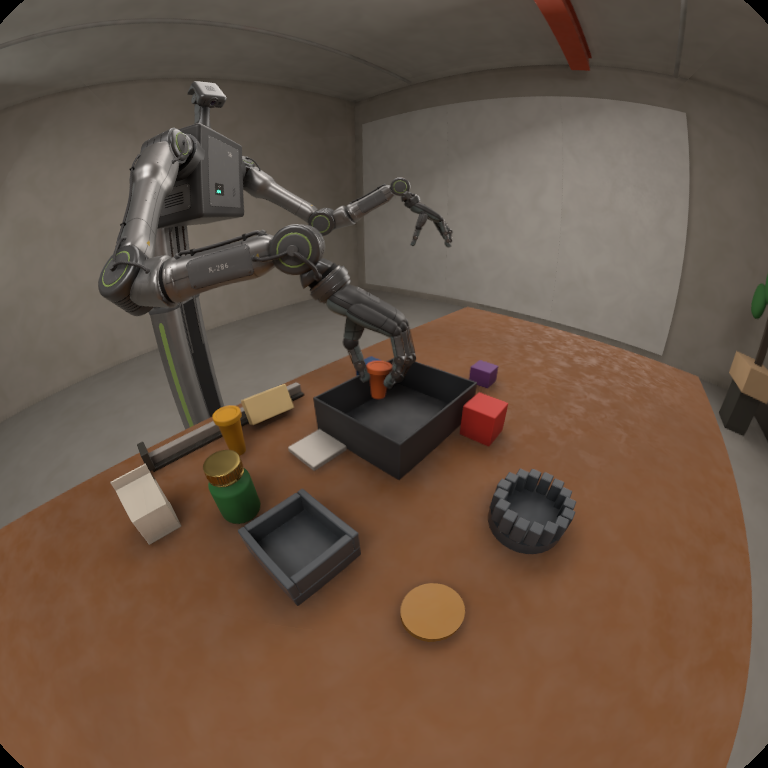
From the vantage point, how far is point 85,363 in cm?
248.9

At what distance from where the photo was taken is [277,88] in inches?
114.18

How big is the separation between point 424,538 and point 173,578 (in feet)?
1.06

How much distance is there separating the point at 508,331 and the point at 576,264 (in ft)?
9.58

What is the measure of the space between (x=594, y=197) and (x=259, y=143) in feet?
13.80

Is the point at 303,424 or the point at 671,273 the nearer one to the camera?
the point at 303,424

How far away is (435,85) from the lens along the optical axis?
117.90 inches

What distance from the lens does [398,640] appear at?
0.797ft

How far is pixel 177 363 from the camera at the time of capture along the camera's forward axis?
37.56 inches

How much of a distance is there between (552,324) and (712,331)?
6.825ft

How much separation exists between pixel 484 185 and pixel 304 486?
13.652 feet

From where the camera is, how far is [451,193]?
3.66m

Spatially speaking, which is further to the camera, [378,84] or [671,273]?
[378,84]

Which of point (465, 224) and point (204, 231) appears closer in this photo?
point (204, 231)

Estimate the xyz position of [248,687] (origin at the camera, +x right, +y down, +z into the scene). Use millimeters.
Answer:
(-129, 289, 183)

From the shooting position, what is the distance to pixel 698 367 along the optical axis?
2.35 m

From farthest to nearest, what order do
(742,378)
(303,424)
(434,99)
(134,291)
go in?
(434,99) → (742,378) → (303,424) → (134,291)

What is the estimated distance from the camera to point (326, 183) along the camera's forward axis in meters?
4.22

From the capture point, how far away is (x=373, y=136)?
156.29 inches

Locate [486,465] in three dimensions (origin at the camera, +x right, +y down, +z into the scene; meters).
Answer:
(0.161, 0.128, 0.470)

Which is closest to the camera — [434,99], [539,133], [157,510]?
[157,510]

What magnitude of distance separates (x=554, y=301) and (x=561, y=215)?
3.453ft

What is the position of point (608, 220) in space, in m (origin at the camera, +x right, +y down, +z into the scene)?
(2.456, -1.789, 2.537)
